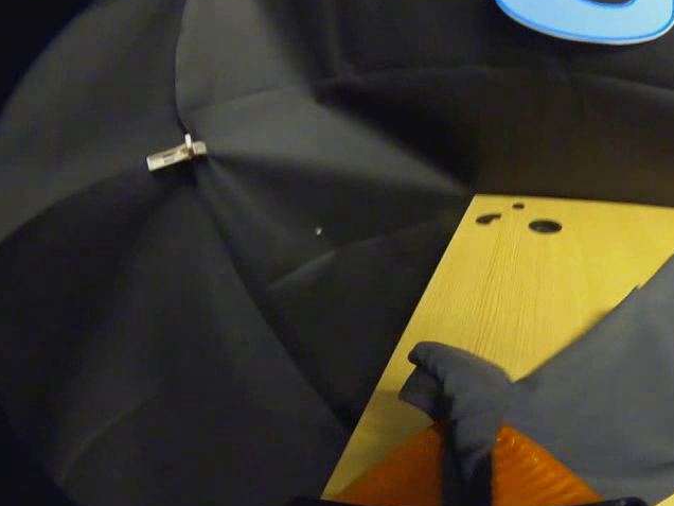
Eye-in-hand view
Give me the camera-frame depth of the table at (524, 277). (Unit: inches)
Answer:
The depth is 14.4 inches.
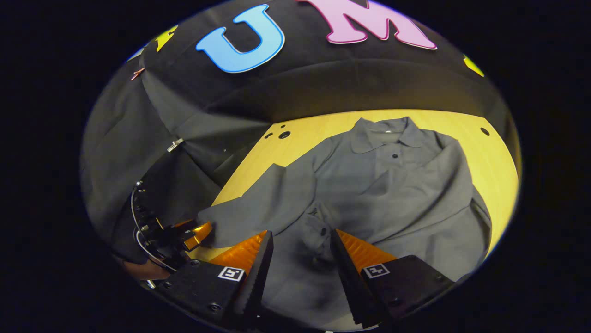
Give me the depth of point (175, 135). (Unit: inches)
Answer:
The depth is 23.0 inches.
